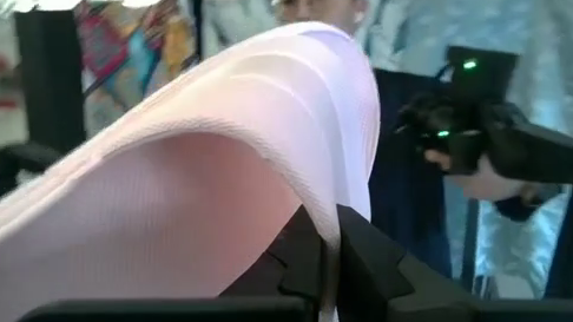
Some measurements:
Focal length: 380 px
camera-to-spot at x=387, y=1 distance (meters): 1.77
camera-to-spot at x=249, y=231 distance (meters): 0.15
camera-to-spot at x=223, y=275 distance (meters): 0.15
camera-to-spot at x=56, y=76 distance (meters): 2.72
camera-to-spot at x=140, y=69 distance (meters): 2.53
